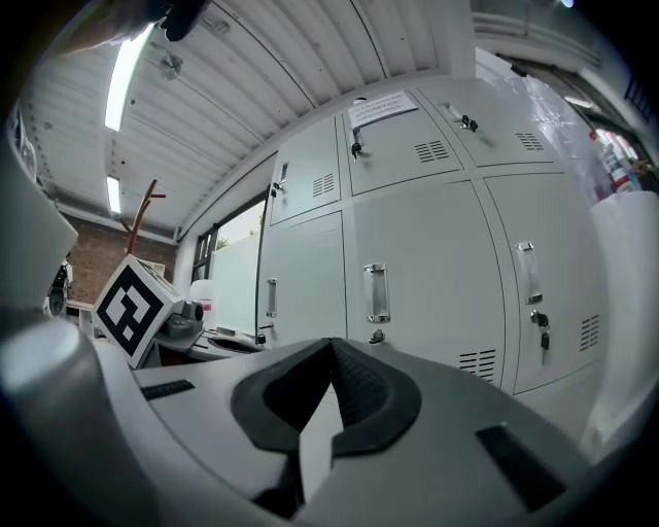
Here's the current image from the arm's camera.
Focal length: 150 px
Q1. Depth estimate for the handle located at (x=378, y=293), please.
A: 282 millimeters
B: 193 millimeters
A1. A: 282 millimeters

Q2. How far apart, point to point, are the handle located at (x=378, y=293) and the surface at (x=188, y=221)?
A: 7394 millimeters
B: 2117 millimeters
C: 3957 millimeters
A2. C: 3957 millimeters

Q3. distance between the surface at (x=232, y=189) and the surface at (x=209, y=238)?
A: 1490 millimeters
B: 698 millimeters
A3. A: 1490 millimeters

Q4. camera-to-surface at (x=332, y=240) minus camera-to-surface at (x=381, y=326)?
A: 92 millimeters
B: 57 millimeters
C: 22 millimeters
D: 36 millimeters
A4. A: 92 millimeters

